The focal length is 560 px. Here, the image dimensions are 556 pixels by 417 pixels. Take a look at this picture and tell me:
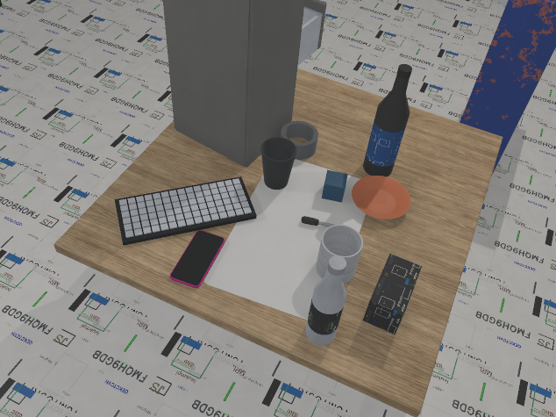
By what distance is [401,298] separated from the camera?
1.089 m

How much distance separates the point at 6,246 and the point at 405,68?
1.542 m

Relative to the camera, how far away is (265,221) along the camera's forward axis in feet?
4.245

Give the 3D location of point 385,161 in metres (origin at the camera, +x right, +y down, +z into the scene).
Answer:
(0.264, -0.114, 1.375)

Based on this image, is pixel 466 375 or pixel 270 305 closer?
pixel 270 305

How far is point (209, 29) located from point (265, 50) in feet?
0.411

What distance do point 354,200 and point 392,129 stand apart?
0.612 feet

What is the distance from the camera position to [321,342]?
108.8 cm

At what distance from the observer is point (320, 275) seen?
1197 millimetres

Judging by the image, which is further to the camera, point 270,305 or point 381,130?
point 381,130

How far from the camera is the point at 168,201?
50.88 inches

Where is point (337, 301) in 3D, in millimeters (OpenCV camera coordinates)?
(104, 164, 988)

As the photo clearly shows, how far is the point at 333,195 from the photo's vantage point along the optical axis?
1.337 meters

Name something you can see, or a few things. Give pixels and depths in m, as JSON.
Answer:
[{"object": "mug", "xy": [342, 246], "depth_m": 1.223}, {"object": "bottle", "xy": [327, 304], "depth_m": 0.989}, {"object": "box", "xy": [392, 293], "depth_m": 1.094}]

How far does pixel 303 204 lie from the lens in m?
1.337

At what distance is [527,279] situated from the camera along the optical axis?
207.2 centimetres

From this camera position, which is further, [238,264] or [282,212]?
[282,212]

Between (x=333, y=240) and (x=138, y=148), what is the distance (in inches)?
55.84
